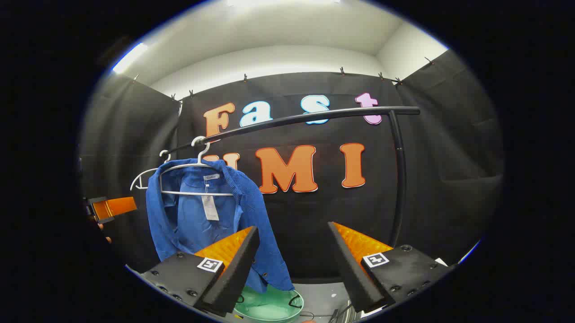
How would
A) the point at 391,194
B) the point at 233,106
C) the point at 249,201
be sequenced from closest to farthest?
the point at 249,201 → the point at 391,194 → the point at 233,106

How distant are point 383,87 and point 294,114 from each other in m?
0.920

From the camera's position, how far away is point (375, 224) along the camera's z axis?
0.803m

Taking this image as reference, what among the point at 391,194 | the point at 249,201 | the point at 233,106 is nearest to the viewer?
the point at 249,201

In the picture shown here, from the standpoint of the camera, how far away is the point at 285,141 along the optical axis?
89.8cm

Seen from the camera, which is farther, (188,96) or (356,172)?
(188,96)

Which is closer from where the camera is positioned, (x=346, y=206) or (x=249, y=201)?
(x=249, y=201)

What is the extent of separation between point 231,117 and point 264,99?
286mm

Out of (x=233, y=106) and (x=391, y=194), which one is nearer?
(x=391, y=194)

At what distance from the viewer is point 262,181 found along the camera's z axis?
2.910 feet

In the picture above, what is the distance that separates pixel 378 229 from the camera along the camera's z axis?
0.796 meters

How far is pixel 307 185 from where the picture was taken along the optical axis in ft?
2.833

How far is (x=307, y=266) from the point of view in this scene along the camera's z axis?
0.850 meters

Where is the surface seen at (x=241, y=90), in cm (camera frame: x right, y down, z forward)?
(-38.5, -68.9, 99.1)

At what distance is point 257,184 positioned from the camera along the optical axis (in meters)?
0.886

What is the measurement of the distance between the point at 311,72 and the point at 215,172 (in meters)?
1.148

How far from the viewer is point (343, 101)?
0.911 meters

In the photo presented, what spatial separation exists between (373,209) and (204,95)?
68.17 inches

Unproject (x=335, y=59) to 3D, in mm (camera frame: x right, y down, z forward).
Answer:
(449, -1135, 959)

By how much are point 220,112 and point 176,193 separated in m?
0.863

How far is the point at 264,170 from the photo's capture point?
2.922 feet

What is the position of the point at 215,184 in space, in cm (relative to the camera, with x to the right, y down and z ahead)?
(-23.2, 7.1, 41.6)

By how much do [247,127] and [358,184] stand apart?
0.794 meters
